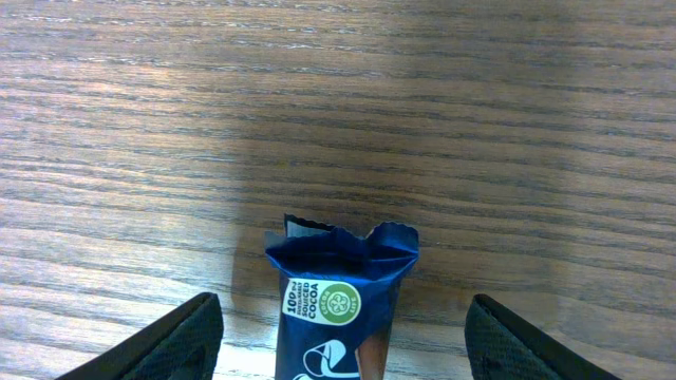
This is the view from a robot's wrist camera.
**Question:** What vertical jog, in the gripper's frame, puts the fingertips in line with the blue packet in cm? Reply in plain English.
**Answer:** Around 1.7 cm up, I think.

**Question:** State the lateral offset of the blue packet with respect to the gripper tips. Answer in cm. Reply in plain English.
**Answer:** Roughly 0.2 cm to the right for the blue packet.

